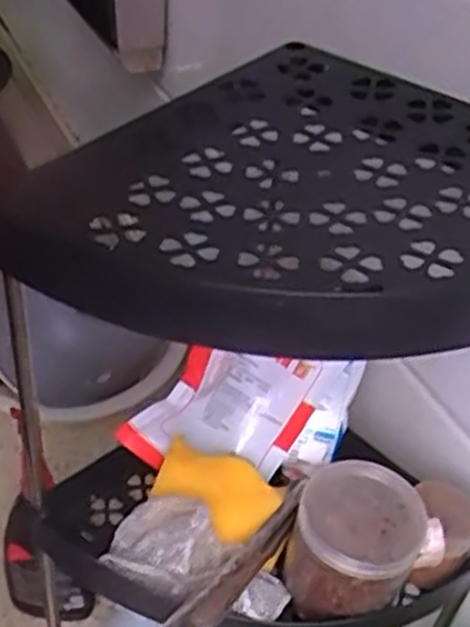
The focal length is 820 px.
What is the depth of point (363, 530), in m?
0.539
